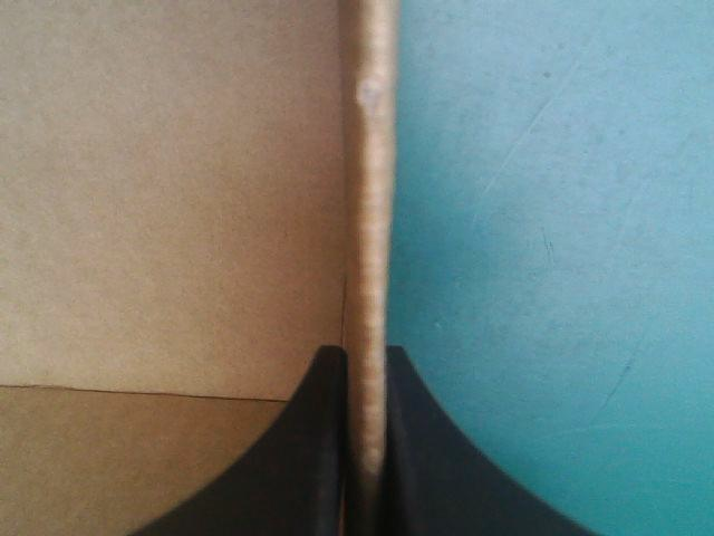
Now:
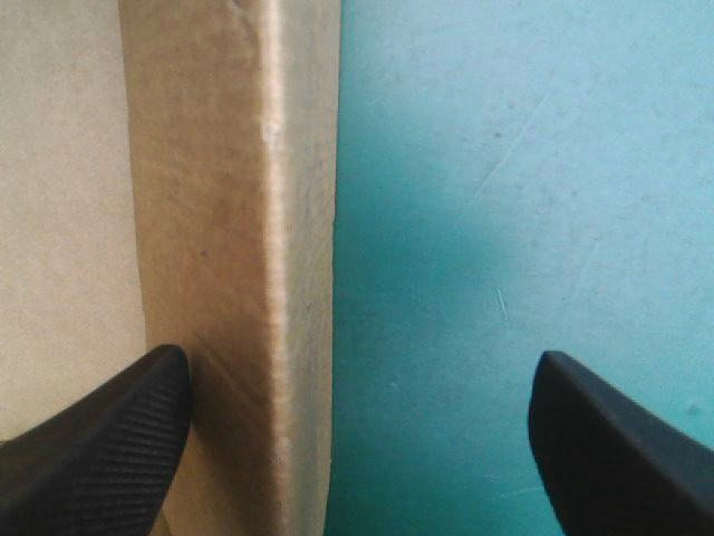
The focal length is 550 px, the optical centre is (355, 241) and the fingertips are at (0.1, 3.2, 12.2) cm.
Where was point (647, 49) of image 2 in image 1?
out of view
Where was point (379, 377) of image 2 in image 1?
[426, 318]
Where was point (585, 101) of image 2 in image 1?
[633, 39]
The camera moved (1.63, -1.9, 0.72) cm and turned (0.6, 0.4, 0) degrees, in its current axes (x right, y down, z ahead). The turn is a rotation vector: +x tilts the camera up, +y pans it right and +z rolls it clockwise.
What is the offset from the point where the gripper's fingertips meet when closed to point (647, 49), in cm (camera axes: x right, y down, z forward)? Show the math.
Match in image 1: out of view, so can't triangulate
Depth ≈ 16.9 cm
Right of the camera = (x − centre x) × depth ÷ focal length = (647 − 355) × 16.9 ÷ 550 = 9.0 cm
Down from the camera = (y − centre y) × depth ÷ focal length = (49 − 241) × 16.9 ÷ 550 = -5.9 cm
Offset = (right, down, depth) − fingertips = (9.0, -5.9, 16.9) − (0.1, 3.2, 12.2) = (8.9, -9.1, 4.7) cm
Would closing now pinch that exact spot? no
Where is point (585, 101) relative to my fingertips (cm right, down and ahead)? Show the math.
Match in image 1: (633, 39)
Lens distortion: small
With the camera's turn undone = (633, 39) rotated by (-0.6, -0.4, 0) degrees = (627, 46)
Disparity in y = 46 − 101 = -55 px
Pixels from centre = 46 − 241 = -195 px
Depth = (focal length × move down − pixels from centre × move ahead) ÷ disparity = (550 × (-1.9) − (-195) × 0.72) ÷ (-55) = (-1045 − (-140.4)) ÷ (-55) = -904.6 ÷ (-55) = 16.4 cm
Right of the camera = (x − centre x) × depth ÷ focal length = (585 − 355) × 16.4 ÷ 550 = 6.9 cm
Down from the camera = (y − centre y) × depth ÷ focal length = (101 − 241) × 16.4 ÷ 550 = -4.2 cm
Offset = (right, down, depth) − fingertips = (6.9, -4.2, 16.4) − (0.1, 3.2, 12.2) = (6.8, -7.4, 4.2) cm
Would closing now pinch that exact spot? no
